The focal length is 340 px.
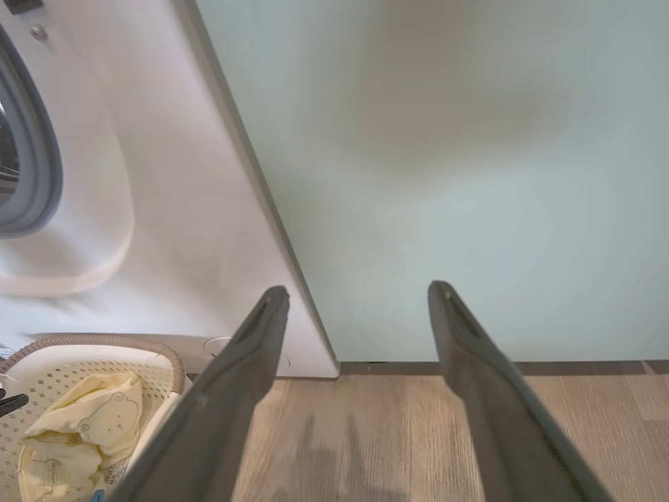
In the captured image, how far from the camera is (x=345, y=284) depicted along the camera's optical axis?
1.033 ft

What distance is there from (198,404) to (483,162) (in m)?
0.20

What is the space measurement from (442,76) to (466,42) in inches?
0.76

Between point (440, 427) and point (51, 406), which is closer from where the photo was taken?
point (440, 427)

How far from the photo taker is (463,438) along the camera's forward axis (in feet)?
1.34

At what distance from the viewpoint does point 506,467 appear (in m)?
0.06

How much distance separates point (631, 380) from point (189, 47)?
593mm

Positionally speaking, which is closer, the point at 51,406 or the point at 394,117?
the point at 394,117

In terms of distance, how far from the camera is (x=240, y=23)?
0.570ft

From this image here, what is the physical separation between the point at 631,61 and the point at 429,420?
0.42m

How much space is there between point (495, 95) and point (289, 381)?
463mm

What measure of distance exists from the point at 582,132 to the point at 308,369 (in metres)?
0.40

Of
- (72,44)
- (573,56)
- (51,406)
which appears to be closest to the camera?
(573,56)

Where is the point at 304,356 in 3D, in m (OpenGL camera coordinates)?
(-0.037, -0.135, -0.435)

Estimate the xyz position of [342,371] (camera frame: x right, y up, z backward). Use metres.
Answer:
(0.014, -0.178, -0.499)

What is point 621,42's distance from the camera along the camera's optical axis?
5.93 inches

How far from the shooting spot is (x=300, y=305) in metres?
0.35

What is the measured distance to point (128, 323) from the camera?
0.42 meters

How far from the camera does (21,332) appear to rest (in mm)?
502

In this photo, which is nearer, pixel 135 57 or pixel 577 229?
pixel 135 57

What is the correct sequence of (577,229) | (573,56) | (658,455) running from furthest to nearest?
(658,455)
(577,229)
(573,56)

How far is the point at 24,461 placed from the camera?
431mm

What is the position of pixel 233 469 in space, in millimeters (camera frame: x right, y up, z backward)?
(-21, -46, -72)
